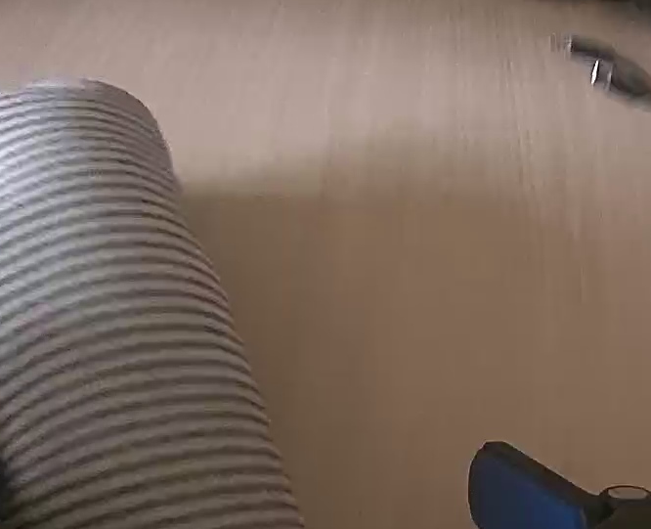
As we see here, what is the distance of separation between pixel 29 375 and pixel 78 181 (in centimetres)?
5.0

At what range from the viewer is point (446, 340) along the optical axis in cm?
22.9

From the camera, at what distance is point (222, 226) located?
0.245 m

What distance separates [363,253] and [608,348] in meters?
0.091

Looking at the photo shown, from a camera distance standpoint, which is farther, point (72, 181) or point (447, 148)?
point (447, 148)

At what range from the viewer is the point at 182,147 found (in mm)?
266

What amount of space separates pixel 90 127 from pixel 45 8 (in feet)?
0.599

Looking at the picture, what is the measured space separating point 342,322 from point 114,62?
0.508 feet

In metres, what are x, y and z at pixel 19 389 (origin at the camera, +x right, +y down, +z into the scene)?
(-0.061, 0.025, 0.135)

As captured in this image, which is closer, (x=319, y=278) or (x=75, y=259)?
(x=75, y=259)

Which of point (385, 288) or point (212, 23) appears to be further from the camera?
point (212, 23)

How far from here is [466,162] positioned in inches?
10.95

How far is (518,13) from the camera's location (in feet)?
1.139

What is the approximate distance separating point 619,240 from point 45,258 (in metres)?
0.209

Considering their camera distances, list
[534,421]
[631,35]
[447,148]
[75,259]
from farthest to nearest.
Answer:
[631,35], [447,148], [534,421], [75,259]

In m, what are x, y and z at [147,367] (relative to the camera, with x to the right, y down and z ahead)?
(-0.036, 0.021, 0.142)

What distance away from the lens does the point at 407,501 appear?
19.5 centimetres

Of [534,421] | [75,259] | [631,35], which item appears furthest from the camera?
[631,35]

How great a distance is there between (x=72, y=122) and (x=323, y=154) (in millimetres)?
118

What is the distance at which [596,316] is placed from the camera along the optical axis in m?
0.241

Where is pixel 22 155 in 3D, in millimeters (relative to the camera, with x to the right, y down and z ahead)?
(-73, -27, 164)

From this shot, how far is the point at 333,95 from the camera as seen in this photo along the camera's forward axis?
0.293 meters

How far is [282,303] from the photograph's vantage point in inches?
9.04
